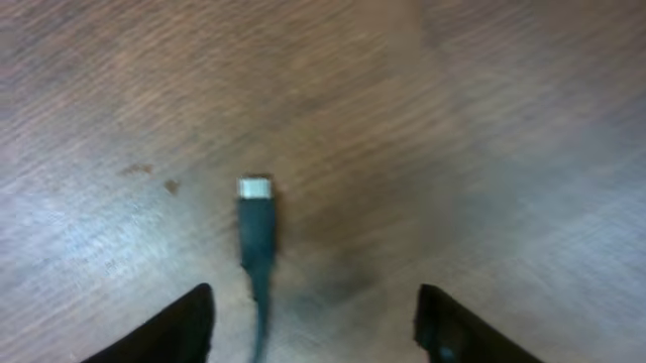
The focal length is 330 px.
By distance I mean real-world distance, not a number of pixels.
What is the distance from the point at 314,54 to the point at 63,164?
0.299 feet

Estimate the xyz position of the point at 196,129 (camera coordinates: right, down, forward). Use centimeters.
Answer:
(-4.1, -1.7, 10.7)

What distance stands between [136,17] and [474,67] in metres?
0.109

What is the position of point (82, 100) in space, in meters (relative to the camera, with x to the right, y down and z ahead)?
(-0.078, -0.026, 0.106)

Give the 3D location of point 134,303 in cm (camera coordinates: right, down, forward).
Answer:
(-6.5, 4.3, 11.4)

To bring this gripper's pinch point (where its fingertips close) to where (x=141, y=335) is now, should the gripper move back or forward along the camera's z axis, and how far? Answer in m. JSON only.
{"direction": "back", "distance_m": 0.032}

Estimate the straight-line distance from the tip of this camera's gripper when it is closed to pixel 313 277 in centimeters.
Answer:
1.9

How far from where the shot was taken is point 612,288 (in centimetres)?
11.4

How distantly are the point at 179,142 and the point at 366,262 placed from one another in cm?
7.5

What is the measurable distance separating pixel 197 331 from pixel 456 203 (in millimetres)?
87

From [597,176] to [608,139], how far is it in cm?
1.3

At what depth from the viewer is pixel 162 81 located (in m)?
0.105

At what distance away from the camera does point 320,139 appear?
108 mm

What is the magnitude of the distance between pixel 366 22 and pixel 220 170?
2.65 inches

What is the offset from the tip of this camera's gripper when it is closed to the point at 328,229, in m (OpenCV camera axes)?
(0.003, -0.018, 0.017)

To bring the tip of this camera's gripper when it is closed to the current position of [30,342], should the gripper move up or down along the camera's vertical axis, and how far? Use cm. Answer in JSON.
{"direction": "down", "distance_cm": 2.3}

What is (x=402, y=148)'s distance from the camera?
0.355ft

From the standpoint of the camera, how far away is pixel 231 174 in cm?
10.9

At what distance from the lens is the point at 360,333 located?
0.381 feet

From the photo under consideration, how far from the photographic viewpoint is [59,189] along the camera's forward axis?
0.109m

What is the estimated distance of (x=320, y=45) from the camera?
104 millimetres

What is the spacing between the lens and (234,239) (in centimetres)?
11.2
